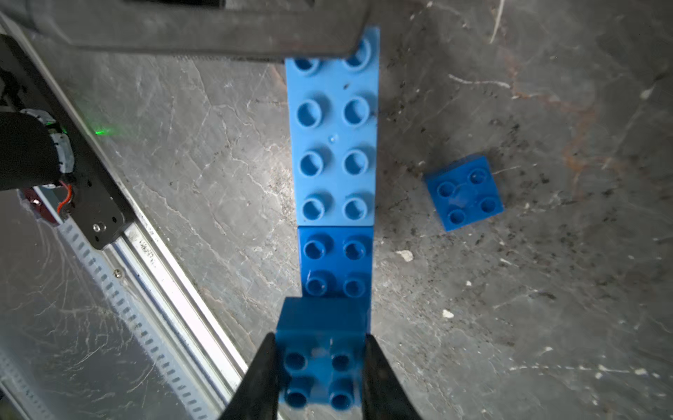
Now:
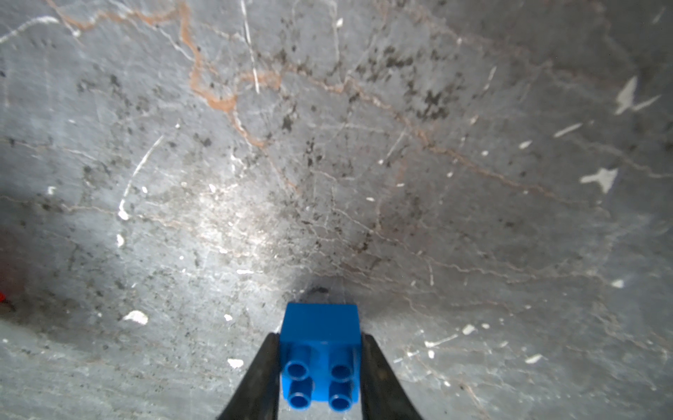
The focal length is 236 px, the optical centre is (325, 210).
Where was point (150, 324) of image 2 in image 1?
[411, 263]
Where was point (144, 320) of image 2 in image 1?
[410, 259]
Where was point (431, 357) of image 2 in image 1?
[596, 379]
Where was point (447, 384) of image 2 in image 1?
[594, 405]
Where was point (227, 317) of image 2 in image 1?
[468, 283]
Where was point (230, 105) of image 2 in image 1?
[578, 168]
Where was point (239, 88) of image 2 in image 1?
[591, 162]
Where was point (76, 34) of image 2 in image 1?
[515, 98]
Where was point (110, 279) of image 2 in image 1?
[412, 226]
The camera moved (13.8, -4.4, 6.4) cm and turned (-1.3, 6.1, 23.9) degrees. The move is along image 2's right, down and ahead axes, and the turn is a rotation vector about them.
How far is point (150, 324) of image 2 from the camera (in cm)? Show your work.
Same point in image 1: (411, 263)
Lens distortion: small, but non-square pixels can throw off triangulation
Depth by eye ~ 11.4 cm
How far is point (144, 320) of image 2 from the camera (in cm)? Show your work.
Same point in image 1: (410, 259)
Lens distortion: small, but non-square pixels can throw off triangulation
Depth by eye ~ 11.3 cm
